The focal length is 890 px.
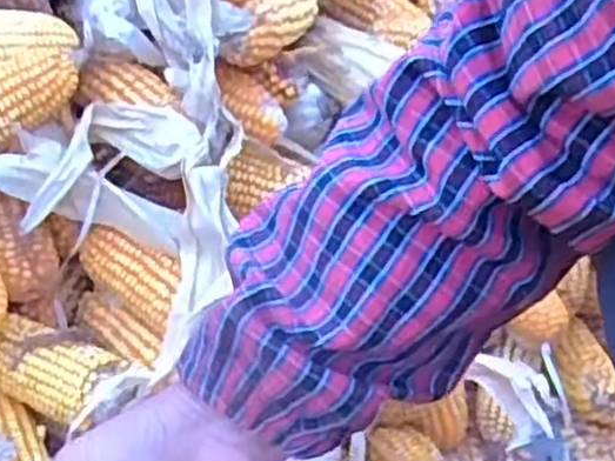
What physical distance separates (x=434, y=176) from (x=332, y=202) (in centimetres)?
4.3

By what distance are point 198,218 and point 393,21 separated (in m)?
0.267

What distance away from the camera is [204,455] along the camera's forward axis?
39.0 cm

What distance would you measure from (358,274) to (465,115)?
77mm

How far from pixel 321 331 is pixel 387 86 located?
0.103 m

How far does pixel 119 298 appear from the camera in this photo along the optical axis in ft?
1.965

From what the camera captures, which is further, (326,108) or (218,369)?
(326,108)

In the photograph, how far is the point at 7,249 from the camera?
1.829 ft

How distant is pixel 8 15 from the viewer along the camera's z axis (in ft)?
1.806

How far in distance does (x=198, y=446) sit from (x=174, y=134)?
0.235m

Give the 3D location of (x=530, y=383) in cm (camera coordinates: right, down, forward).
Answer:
(12.7, 8.7, 52.0)

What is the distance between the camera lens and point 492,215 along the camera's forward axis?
35.3 cm

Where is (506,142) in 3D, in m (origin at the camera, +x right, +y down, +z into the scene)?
(0.071, -0.032, 0.322)

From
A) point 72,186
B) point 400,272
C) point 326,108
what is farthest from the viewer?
point 326,108

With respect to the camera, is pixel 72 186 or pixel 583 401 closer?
pixel 72 186

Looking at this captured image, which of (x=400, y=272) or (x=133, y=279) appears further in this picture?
(x=133, y=279)

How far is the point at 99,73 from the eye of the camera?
589 millimetres

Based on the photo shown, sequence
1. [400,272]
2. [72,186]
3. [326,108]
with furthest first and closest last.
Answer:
1. [326,108]
2. [72,186]
3. [400,272]

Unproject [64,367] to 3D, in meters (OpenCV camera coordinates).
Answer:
(-0.150, 0.084, 0.551)

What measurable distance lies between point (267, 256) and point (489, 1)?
14.3 centimetres

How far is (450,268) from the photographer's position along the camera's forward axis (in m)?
0.365

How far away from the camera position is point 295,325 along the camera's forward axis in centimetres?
37.1

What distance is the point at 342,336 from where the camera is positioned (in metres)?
0.364
